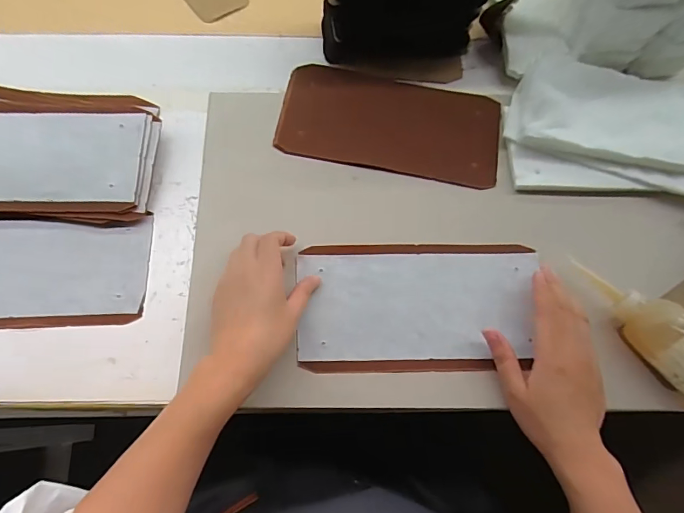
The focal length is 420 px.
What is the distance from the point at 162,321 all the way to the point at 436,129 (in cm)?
37.4

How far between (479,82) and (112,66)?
0.444m

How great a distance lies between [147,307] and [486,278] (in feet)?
1.131

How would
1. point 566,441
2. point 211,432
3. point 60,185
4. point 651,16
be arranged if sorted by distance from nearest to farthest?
point 211,432, point 566,441, point 60,185, point 651,16

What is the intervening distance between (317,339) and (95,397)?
0.214 metres

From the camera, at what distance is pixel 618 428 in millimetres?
508

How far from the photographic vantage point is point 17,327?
1.277 feet

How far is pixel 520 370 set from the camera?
1.295 feet

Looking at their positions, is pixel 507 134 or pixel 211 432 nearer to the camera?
pixel 211 432

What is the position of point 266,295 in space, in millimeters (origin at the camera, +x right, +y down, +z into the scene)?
(-66, 34, 366)

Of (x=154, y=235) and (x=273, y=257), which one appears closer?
(x=273, y=257)

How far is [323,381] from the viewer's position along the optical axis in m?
0.394

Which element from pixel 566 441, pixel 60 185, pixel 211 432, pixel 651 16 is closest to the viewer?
pixel 211 432

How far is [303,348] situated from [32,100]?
43.1 cm

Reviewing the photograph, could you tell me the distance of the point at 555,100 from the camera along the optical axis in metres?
0.486

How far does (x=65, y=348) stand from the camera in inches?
15.22

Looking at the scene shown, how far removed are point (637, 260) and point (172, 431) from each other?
482 mm

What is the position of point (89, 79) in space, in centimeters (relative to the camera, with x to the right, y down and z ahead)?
(-30.8, -21.6, 49.6)

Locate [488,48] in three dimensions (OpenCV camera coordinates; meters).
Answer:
(0.183, -0.263, 0.552)

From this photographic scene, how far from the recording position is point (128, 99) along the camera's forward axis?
19.71 inches

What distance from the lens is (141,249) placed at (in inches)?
16.98

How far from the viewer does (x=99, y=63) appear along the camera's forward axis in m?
0.485

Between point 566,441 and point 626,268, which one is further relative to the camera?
point 626,268
